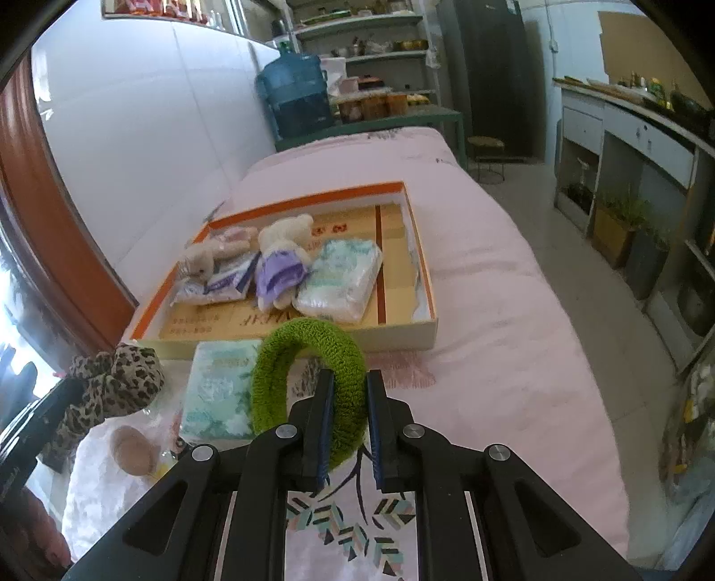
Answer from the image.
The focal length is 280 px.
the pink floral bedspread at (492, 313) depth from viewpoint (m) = 0.200
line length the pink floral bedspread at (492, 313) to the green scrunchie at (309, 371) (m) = 0.150
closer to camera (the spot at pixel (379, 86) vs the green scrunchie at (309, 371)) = green scrunchie at (309, 371)
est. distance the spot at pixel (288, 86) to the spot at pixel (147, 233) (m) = 0.937
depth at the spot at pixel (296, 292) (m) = 0.228
